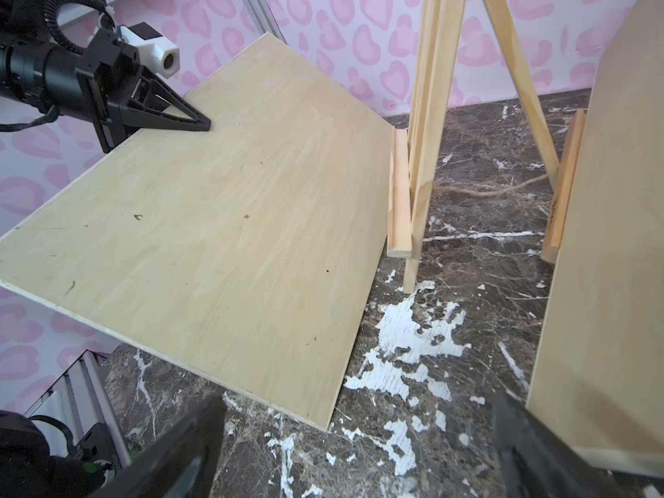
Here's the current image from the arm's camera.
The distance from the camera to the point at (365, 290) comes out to 34.2 cm.
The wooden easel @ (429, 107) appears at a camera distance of 19.8 cm.
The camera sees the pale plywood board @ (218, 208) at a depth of 30.0 cm.
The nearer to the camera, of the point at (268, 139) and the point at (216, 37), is the point at (268, 139).
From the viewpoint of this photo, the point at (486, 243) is 30.9 cm away.
